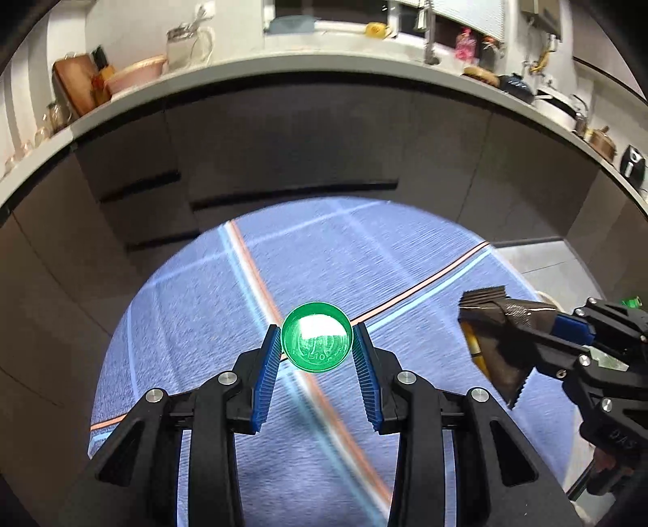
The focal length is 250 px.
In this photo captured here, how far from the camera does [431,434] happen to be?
0.170ft

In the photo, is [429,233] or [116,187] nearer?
[429,233]

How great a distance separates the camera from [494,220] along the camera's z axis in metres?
0.965

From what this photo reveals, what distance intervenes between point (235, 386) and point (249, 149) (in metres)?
0.665

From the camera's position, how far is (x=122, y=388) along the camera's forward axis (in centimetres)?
17.3

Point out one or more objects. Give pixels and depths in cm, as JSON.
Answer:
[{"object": "blue plaid tablecloth", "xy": [405, 276], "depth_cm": 27.4}]

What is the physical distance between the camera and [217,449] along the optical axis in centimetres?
4.8

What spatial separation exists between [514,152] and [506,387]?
1052mm

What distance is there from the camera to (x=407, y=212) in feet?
1.156

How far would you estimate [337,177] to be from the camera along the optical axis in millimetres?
718

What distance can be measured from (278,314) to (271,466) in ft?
0.471

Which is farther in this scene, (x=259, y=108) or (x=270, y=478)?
(x=259, y=108)

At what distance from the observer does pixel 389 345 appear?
8.65 inches

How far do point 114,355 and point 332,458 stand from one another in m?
0.247

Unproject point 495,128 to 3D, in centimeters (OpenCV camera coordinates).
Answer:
(63.0, -51.2, 60.4)

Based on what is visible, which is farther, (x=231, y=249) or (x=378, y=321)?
(x=231, y=249)

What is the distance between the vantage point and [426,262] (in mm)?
289

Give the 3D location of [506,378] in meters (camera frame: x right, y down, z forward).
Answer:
(0.101, 0.057, 0.096)
